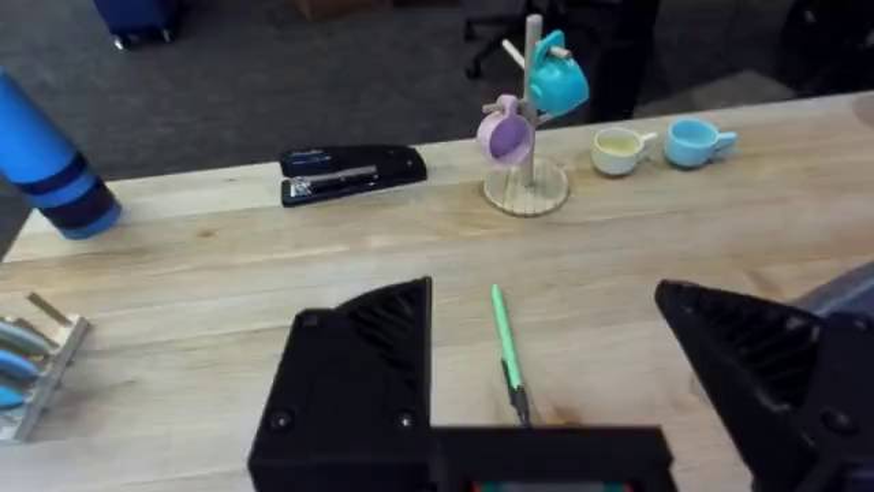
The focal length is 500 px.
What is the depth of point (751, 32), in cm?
251.8
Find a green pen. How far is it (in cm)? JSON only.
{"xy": [508, 361], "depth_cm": 45.4}
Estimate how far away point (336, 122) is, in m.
2.292
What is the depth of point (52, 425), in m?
0.455
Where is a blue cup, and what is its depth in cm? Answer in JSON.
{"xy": [699, 144], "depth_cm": 61.2}
